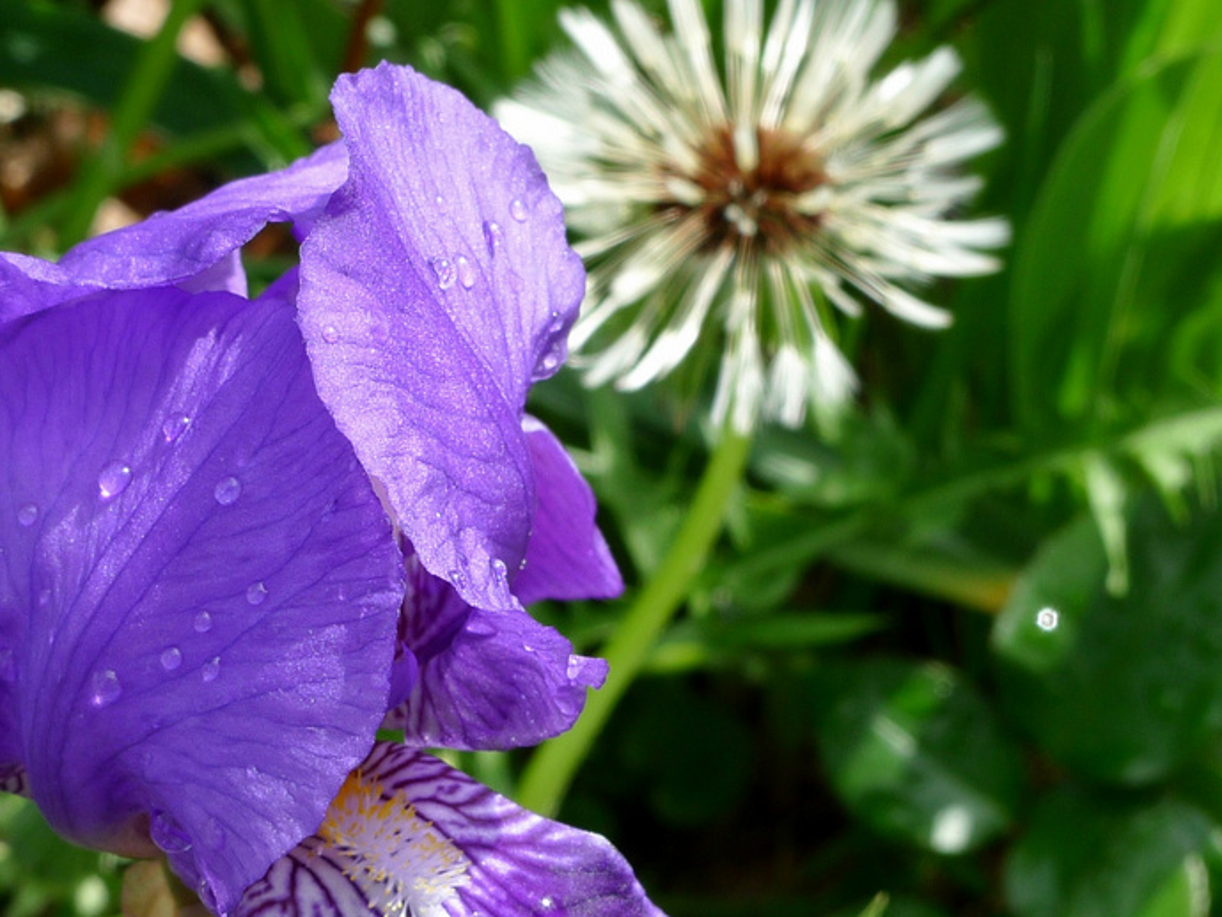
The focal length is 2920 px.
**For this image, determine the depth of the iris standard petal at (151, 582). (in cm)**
~22 cm.

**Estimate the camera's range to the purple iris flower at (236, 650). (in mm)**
~216 mm.

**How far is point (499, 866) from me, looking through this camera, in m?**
~0.23 m.

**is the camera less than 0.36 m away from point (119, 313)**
Yes.

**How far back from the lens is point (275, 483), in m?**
~0.22 m.

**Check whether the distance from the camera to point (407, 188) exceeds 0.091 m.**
Yes.

